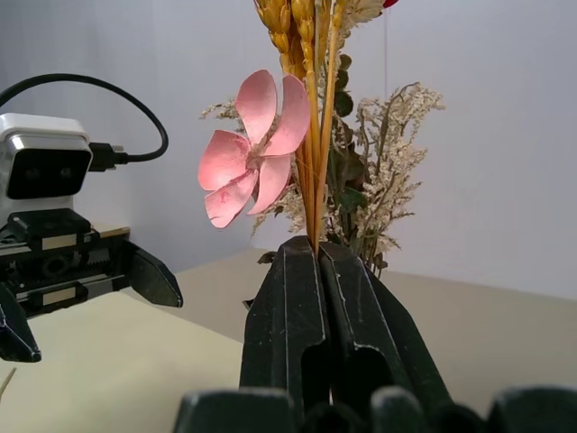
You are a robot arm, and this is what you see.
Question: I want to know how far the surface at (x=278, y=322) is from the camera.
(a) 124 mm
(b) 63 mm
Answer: b

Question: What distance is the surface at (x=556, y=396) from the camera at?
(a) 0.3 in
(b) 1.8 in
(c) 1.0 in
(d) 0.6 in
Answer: b

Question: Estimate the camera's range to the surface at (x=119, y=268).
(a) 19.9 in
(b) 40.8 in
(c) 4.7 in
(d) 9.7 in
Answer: d

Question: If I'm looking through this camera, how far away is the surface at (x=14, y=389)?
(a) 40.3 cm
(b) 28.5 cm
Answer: a

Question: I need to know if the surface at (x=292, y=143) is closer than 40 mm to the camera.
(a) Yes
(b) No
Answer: b

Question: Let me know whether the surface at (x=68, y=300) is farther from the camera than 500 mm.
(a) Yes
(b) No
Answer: b

